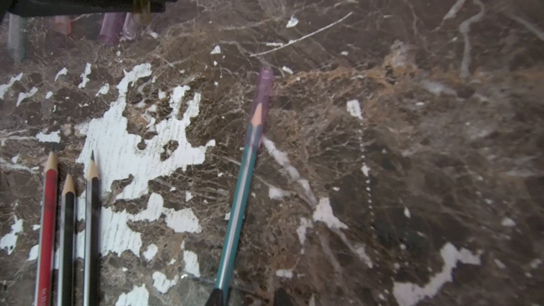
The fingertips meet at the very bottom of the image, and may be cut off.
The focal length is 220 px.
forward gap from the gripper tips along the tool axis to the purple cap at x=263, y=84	79 mm
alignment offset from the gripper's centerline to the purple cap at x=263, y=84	right by 10 mm, up by 77 mm
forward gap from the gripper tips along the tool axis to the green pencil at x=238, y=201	36 mm
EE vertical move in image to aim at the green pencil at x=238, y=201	up
